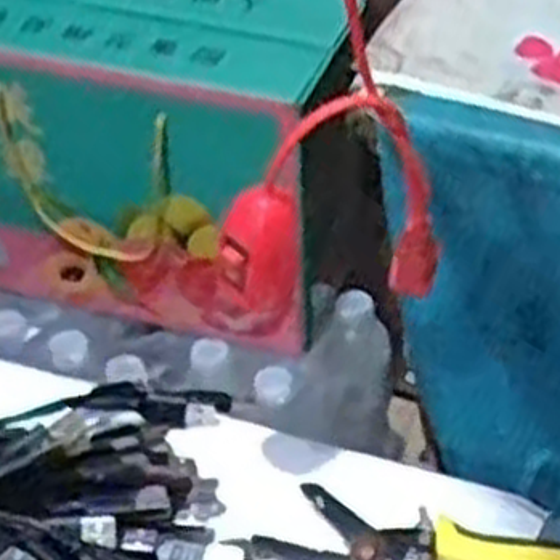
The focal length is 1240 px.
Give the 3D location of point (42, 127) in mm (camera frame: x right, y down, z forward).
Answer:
(-166, -106, 917)

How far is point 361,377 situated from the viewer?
1.044 metres

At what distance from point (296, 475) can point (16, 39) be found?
483mm

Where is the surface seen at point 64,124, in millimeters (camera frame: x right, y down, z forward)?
(-149, -108, 910)

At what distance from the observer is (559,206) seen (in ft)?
2.315

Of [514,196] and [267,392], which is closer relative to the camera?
[514,196]

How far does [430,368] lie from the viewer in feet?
2.751

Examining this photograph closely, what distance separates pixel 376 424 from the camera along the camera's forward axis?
1083 mm

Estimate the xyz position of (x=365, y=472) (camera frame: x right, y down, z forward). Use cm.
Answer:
(3.7, 8.4, 53.6)

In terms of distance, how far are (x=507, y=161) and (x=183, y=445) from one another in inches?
10.30

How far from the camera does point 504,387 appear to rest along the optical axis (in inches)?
32.52

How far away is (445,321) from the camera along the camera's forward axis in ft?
2.640

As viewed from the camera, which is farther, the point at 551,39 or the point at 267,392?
the point at 267,392

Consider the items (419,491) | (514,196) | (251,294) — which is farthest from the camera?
(514,196)

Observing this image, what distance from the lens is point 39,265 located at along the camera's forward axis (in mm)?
1006

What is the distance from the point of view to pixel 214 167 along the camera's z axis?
0.900 metres

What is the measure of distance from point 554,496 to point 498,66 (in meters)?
0.325

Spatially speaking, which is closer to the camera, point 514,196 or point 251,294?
point 251,294

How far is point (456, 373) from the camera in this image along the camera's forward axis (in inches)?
32.75

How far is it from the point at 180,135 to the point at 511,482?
33.9 cm

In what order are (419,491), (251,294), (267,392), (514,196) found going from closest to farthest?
(251,294), (419,491), (514,196), (267,392)

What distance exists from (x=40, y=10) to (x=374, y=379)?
0.388 meters

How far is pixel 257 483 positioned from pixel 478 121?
0.873ft
